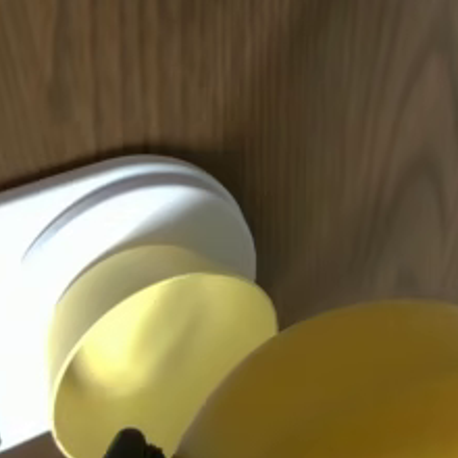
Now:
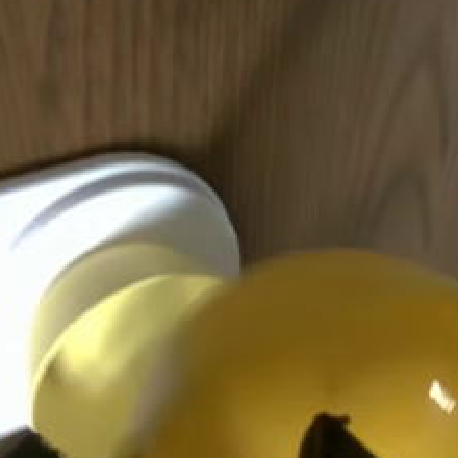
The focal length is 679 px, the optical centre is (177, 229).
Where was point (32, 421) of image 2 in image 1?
[54, 427]
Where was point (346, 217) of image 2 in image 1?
[362, 210]
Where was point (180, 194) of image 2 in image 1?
[193, 194]
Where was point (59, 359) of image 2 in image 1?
[78, 364]
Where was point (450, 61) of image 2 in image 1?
out of view
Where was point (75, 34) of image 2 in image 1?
[82, 38]
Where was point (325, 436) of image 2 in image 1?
on the gripper
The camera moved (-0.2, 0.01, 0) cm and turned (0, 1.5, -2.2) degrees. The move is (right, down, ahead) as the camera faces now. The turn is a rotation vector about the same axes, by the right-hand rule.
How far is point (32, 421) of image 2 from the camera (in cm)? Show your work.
In image 1: (54, 427)
Lens distortion: small
Corrected for the turn = (54, 427) rotated by (0, -1.5, 2.2) degrees = (28, 423)
Disparity in x = 28 − 32 = -4 px, too small to triangulate
Estimated depth ≈ 29.4 cm
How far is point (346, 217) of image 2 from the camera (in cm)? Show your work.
In image 1: (362, 210)
Lens distortion: small
Corrected for the turn = (362, 210) rotated by (0, -1.5, 2.2) degrees = (344, 217)
Disparity in x = 344 − 346 = -2 px, too small to triangulate
Estimated depth ≈ 46.0 cm
